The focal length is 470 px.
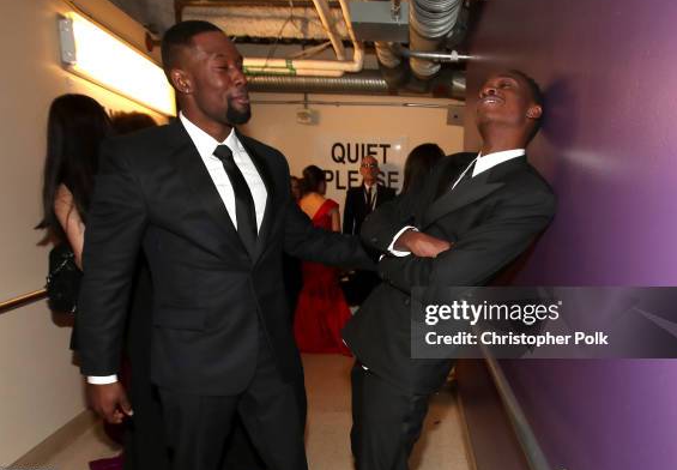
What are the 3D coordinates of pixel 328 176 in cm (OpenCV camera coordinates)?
(-13, -79, 644)

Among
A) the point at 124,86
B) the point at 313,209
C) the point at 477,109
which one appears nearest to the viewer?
the point at 477,109

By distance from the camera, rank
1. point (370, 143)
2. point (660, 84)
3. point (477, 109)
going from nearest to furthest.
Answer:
point (660, 84) → point (477, 109) → point (370, 143)

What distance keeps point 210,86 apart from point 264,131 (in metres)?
5.01

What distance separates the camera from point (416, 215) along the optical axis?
1787 millimetres

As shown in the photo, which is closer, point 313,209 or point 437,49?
point 437,49

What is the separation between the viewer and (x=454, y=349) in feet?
5.40

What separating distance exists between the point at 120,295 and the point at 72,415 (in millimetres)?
2117

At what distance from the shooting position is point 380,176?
6.32 metres

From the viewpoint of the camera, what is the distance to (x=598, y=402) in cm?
104

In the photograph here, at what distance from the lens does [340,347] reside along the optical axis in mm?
4600

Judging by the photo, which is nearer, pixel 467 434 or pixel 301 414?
pixel 301 414

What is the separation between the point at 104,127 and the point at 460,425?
2811 mm

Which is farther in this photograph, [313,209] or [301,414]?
[313,209]

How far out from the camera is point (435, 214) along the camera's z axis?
1.56 m

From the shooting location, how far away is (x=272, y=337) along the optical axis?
167 centimetres

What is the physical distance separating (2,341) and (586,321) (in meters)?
2.73

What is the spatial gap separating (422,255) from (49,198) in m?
1.65

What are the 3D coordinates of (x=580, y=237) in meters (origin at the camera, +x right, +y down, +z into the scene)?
(0.61, 0.01, 1.19)

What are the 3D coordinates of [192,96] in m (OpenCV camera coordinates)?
(-0.49, -0.46, 1.59)

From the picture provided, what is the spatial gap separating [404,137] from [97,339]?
539 cm

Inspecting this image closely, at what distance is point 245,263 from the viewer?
154 cm

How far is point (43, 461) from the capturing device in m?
2.72
